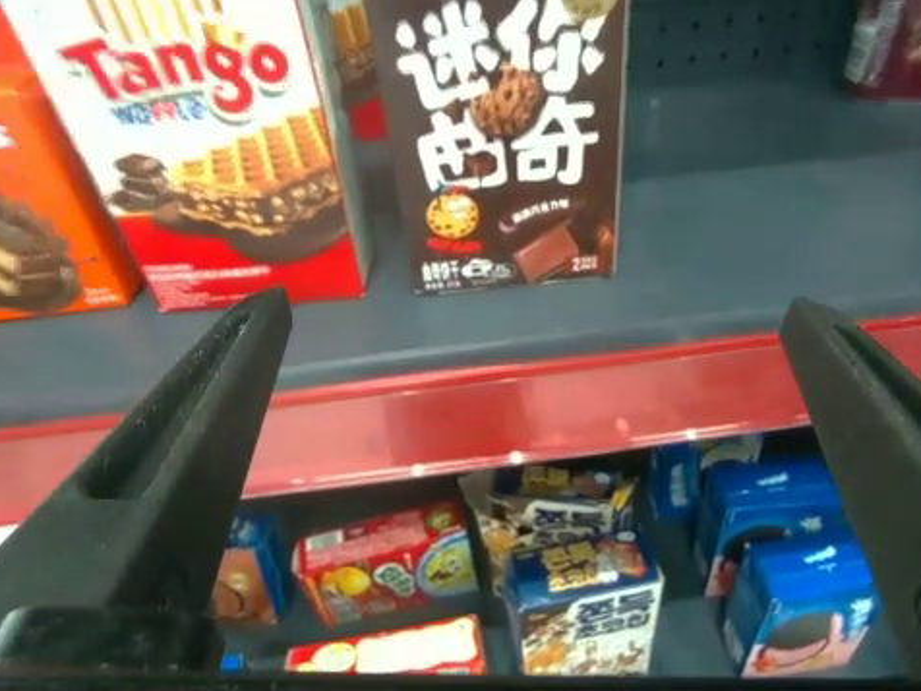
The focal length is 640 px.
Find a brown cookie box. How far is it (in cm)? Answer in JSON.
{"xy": [490, 140], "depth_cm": 24.4}
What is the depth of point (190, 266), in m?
0.27
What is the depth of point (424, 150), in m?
0.25
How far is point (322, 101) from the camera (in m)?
0.23
